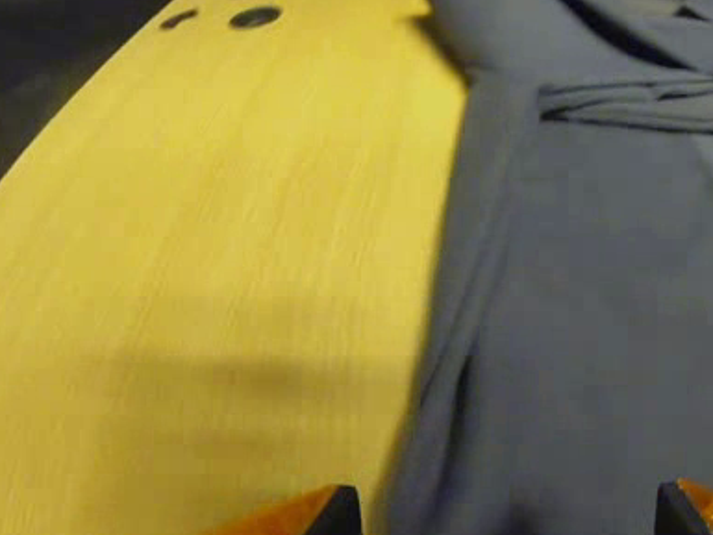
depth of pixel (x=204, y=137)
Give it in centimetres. 41 cm.
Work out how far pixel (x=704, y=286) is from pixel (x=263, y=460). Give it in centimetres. I'd say 22 cm.
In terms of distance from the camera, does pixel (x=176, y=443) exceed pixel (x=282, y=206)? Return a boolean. False
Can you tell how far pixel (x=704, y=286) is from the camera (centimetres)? I'd say 25 cm.
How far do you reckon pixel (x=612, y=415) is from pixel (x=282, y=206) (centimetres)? Somewhere around 22 cm.
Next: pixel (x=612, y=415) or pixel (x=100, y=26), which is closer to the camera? Pixel (x=612, y=415) is closer.
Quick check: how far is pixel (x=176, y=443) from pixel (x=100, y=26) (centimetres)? Estimated: 65 cm.
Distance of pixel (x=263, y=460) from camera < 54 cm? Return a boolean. True
